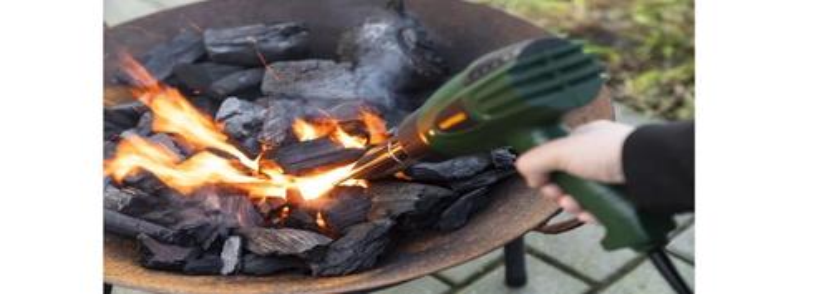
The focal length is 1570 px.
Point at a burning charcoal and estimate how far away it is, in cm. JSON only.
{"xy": [257, 44], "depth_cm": 181.7}
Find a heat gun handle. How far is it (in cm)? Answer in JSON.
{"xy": [604, 201], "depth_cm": 132.2}
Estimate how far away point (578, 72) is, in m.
1.271
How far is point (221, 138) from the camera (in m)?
1.689
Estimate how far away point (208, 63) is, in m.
1.815
